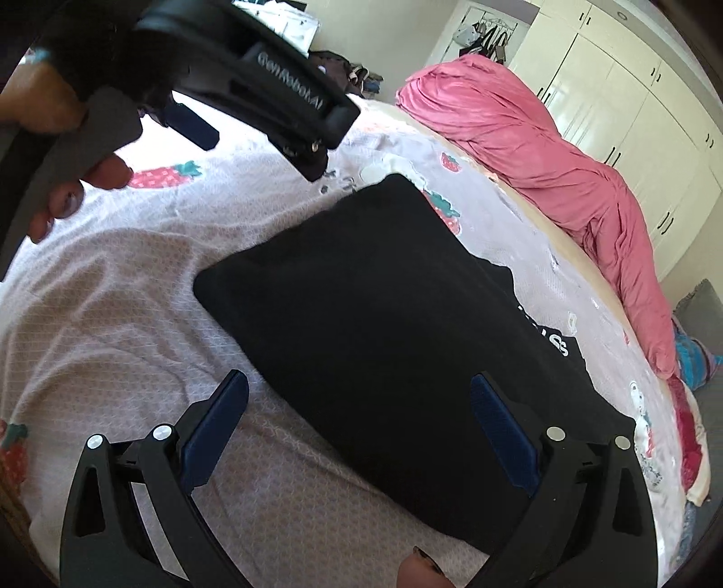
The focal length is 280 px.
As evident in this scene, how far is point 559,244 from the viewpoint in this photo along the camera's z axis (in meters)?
0.638

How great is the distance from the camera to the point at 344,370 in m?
0.133

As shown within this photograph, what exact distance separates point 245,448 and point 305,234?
134 mm

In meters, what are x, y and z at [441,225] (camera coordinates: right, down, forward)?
(0.074, -0.065, 0.239)

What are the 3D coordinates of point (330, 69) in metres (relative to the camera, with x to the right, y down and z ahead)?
(-0.174, -1.384, 1.260)

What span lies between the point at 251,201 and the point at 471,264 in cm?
20.0

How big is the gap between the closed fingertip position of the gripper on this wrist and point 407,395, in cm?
2.9

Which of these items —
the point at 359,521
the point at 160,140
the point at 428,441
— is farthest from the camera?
the point at 160,140

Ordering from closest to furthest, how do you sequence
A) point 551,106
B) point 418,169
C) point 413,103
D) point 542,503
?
point 542,503 < point 418,169 < point 413,103 < point 551,106

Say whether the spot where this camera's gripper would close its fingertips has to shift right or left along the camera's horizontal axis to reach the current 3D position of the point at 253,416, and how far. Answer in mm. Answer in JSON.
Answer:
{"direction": "left", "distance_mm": 49}

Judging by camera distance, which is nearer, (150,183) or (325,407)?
(325,407)

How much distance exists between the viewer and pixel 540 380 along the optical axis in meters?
0.189

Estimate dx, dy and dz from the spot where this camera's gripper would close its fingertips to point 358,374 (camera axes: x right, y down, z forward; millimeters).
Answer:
(-2, 2, 5)

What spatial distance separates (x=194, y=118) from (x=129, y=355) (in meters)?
0.158

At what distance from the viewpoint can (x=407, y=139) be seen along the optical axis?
50.0 centimetres

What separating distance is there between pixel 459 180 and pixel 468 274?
34.0 centimetres

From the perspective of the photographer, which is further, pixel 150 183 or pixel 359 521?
pixel 150 183

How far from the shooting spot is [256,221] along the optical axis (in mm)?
193

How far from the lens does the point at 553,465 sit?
0.155ft

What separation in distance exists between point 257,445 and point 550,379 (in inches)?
9.24

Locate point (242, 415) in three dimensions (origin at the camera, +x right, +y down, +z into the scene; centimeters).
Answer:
(-5.2, 5.3, 10.8)

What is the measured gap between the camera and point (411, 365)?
0.146m

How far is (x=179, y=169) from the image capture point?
0.660ft

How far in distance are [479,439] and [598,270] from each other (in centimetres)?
110.7

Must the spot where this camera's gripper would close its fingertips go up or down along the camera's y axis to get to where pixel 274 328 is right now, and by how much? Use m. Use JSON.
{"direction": "up", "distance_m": 0.021}

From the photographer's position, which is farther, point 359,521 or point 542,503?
point 359,521

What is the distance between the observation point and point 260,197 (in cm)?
21.5
